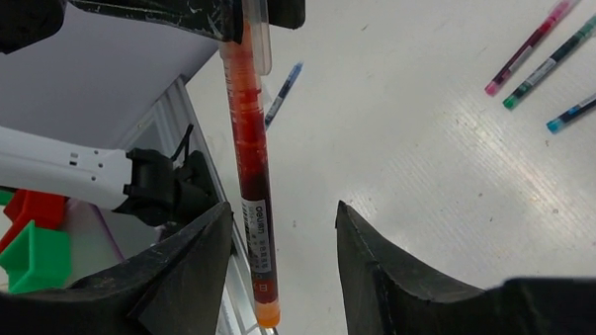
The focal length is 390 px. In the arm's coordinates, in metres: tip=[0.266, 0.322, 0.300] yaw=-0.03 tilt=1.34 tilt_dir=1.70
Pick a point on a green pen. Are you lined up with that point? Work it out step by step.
Green pen: pixel (588, 28)
Going straight down, the gripper lands at: (467, 283)
Error right in the image ~ 0.150 m
Error up in the image ~ 0.224 m
Image right, in the arm's axes = (cos(yaw), sin(yaw)) = (cos(-0.03), sin(-0.03)) = (1.000, -0.030)
Image up, in the arm's axes = (-sin(yaw), cos(yaw)) = (0.030, 1.000)
Move = error right * image right + error up * image up = 0.150 * (1.000, -0.030) + 0.224 * (0.030, 1.000) = (0.157, 0.220) m
New position = tip + move = (0.266, 0.322) + (0.157, 0.220) = (0.423, 0.542) m
Length of the move = sqrt(0.157**2 + 0.220**2) = 0.270 m
Lined up (within 0.02 m)? 0.270 >= 0.02, so no
